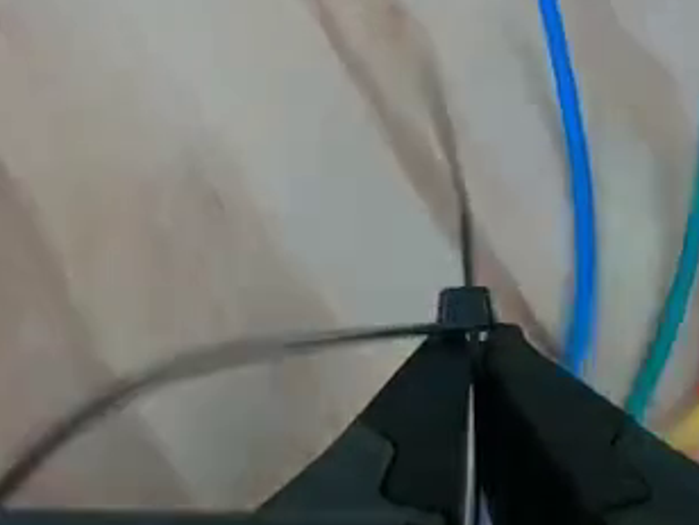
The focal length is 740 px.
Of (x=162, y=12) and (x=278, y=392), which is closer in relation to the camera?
(x=278, y=392)

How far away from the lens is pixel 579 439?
6.9cm

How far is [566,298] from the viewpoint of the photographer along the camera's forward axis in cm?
18.0

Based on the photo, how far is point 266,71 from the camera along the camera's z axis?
0.178 m

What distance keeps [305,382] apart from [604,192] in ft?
0.332

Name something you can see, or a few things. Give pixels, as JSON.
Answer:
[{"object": "thin dark zip tie", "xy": [212, 357]}]

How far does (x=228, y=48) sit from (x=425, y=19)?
2.28 inches

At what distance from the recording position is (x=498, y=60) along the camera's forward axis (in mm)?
204

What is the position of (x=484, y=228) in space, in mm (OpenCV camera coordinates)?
(34, -9, 181)

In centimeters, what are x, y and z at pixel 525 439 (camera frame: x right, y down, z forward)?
(1.8, 1.8, 7.5)

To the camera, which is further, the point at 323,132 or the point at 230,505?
the point at 323,132

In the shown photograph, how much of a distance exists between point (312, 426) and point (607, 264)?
90mm

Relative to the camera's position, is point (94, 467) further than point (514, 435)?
Yes

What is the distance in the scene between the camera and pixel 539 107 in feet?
0.661

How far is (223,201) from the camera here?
163 mm

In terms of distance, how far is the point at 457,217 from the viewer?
180 mm

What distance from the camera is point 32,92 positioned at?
0.520ft

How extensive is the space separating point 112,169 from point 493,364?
0.332ft
